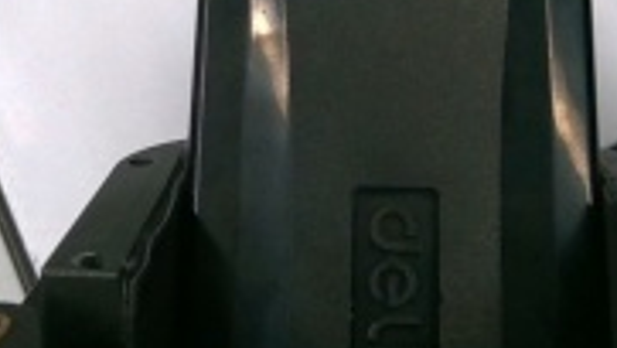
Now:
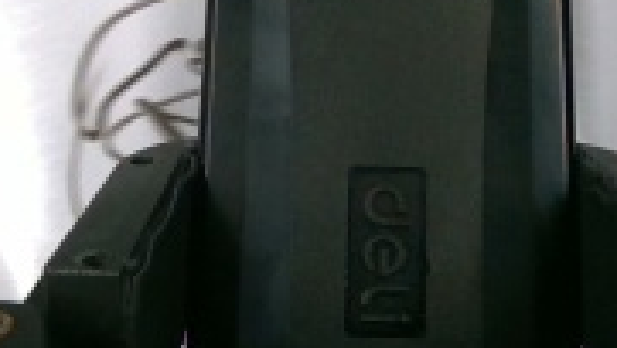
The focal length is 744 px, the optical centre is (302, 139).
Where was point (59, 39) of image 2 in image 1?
out of view
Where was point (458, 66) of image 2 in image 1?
moved
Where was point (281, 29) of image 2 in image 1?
moved
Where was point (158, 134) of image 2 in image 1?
out of view
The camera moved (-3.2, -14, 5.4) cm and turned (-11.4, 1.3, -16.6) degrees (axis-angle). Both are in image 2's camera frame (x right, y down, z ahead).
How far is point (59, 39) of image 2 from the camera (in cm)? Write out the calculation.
In image 1: out of view, so can't triangulate
Depth ~ 12.8 cm
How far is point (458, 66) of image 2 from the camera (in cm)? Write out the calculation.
In image 1: it moved, so can't triangulate
Depth ~ 8.5 cm
